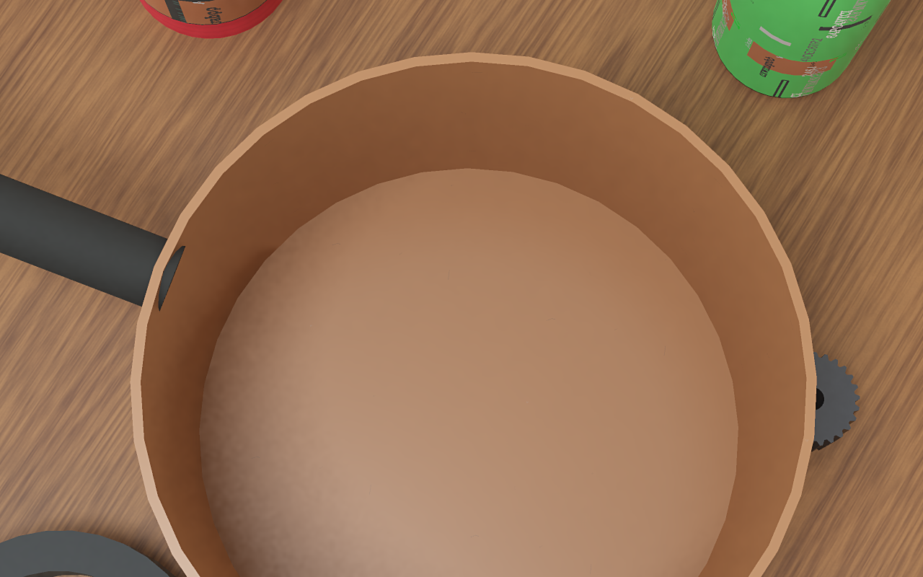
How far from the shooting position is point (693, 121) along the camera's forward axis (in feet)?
2.256

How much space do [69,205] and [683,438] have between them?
0.231m

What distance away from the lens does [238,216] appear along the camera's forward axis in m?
0.607

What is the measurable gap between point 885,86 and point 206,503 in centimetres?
28.7

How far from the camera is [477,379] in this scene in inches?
26.13

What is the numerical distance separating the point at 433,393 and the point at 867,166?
0.583 feet

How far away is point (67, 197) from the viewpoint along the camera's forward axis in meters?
0.680

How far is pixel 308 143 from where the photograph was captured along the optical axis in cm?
60.0

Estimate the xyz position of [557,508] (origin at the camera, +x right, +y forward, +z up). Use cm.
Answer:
(3.3, 65.5, -7.6)

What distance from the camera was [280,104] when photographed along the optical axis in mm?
688

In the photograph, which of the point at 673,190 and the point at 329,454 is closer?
the point at 673,190

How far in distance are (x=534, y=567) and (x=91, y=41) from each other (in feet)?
0.817

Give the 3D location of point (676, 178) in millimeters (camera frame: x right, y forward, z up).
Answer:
(68, 601, 35)

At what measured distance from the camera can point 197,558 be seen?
565 millimetres

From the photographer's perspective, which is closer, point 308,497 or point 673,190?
point 673,190

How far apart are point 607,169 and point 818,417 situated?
111 millimetres

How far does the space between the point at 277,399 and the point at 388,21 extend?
0.477 ft

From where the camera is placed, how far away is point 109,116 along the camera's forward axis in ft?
2.251

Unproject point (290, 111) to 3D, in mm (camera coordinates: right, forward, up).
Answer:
(-51, 567, 53)

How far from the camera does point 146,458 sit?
546mm
